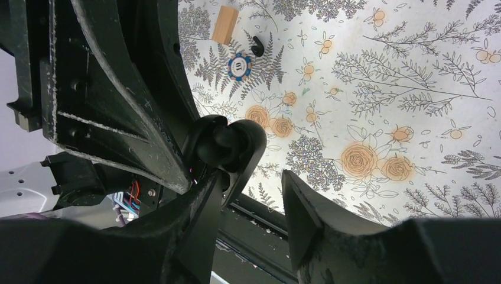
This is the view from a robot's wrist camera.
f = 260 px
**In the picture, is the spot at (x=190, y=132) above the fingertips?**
yes

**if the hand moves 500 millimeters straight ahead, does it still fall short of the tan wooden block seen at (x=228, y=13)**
no

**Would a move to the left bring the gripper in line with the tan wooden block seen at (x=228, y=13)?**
yes

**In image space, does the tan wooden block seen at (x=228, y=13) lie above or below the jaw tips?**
above

